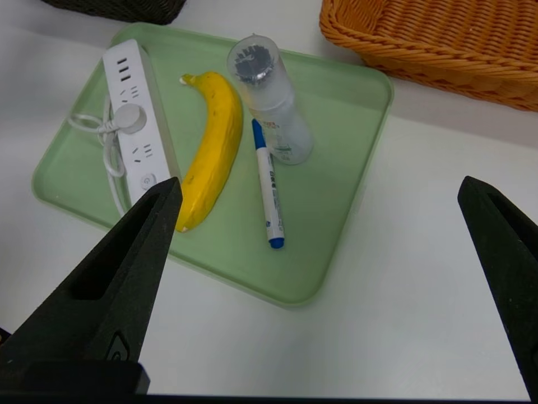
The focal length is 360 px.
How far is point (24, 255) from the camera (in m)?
0.42
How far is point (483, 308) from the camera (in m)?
0.31
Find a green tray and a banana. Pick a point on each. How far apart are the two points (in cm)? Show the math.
Green tray: at (343, 90), depth ≈ 40.6 cm
Banana: at (208, 171), depth ≈ 36.8 cm
Offset across the image ≈ 17.0 cm
Depth offset = 40.6 - 36.8 = 3.8 cm
Straight-line distance = sqrt(offset across the image^2 + depth offset^2) = sqrt(17.0^2 + 3.8^2) = 17.4 cm
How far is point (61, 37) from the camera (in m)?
0.53
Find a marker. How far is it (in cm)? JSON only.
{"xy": [270, 201], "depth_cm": 36.5}
